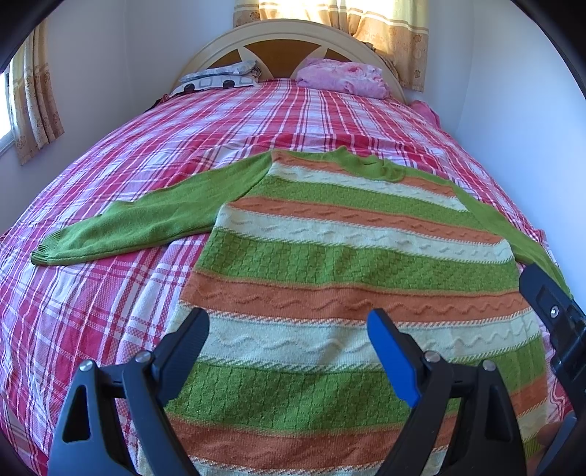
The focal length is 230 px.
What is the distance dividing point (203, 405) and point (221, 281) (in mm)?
106

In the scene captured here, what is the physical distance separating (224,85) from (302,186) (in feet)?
4.342

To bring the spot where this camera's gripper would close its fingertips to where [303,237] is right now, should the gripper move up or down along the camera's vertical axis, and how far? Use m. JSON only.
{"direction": "up", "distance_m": 0.048}

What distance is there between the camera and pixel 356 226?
245 mm

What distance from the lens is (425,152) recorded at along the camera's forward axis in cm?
44.8

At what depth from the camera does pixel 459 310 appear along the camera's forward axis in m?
0.164

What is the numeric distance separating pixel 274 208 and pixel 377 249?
12.6cm

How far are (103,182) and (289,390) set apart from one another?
0.524 metres

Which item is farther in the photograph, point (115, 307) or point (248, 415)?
point (115, 307)

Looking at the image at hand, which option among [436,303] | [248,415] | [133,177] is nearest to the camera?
[248,415]

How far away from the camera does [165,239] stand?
0.780 feet

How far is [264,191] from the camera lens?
11.14 inches

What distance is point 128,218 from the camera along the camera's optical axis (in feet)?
0.821

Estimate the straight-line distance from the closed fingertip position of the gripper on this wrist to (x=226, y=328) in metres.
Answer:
0.063

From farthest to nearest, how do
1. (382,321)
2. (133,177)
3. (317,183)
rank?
(133,177) → (317,183) → (382,321)

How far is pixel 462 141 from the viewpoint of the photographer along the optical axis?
4.551 feet

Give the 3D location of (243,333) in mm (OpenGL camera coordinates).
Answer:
(-33, -63, -161)

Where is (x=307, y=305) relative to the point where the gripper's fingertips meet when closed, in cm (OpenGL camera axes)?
(1.7, -1.0, -4.4)

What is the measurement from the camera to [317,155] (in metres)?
0.370

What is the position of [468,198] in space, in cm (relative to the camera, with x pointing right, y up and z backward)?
(34.3, 9.7, -31.3)

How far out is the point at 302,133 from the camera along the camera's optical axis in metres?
0.433

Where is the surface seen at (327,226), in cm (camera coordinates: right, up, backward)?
(4.5, 2.6, -24.3)

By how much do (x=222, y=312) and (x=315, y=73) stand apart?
1424 millimetres

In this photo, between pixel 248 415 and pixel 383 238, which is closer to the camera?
pixel 248 415

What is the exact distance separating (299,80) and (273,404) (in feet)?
4.877

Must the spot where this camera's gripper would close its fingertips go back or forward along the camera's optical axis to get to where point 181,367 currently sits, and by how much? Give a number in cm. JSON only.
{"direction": "back", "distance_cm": 6.1}

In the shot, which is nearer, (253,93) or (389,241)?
(389,241)
